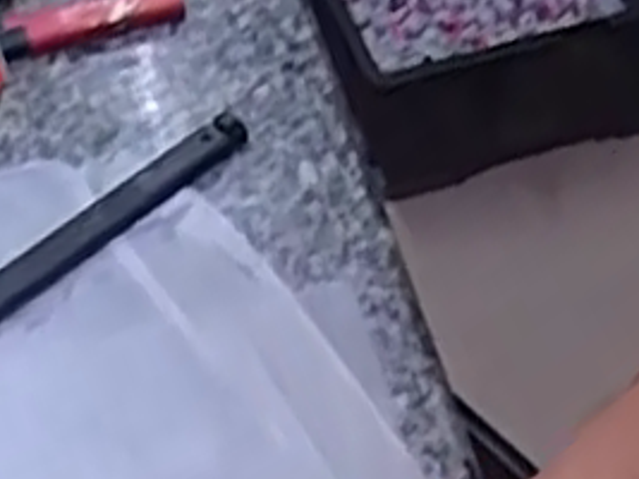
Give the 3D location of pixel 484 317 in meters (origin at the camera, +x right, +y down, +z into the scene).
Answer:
(0.192, 0.091, 1.743)

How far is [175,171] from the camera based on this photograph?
58.4cm

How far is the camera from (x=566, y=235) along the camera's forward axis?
1.819 meters

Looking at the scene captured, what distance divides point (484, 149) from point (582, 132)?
6.28 inches

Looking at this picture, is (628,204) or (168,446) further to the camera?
(628,204)

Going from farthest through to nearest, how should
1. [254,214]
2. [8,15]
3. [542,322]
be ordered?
[542,322], [8,15], [254,214]

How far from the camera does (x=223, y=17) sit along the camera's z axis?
0.666 m

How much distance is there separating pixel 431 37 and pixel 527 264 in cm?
45.0

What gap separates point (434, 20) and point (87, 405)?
5.517 feet

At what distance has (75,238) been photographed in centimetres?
55.9

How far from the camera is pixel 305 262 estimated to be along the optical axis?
54.9 cm

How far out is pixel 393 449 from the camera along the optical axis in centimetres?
48.7

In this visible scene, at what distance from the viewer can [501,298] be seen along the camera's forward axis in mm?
1760

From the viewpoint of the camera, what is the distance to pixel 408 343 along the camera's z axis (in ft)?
1.705

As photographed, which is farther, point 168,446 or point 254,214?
point 254,214

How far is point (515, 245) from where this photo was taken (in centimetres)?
178.7

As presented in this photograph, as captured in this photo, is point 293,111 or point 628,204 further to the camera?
point 628,204

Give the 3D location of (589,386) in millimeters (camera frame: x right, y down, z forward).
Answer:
(320, 174, 1770)

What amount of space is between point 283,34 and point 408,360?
7.81 inches

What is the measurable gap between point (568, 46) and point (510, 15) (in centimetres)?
33.7

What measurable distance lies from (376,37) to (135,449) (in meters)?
1.660

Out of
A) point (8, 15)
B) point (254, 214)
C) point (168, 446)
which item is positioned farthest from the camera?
point (8, 15)

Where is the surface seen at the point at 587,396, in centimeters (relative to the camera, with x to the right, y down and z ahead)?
(31.4, 18.4, 175.4)
